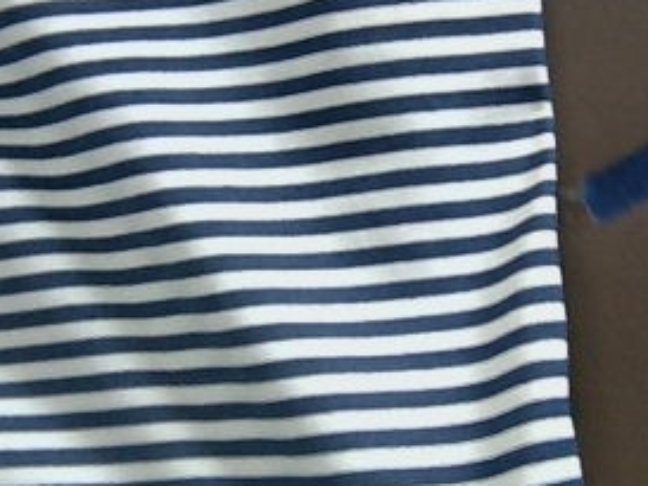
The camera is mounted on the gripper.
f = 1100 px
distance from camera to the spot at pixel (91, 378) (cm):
23
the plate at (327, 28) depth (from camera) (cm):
not in frame
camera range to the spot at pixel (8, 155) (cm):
23
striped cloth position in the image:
(122, 264)
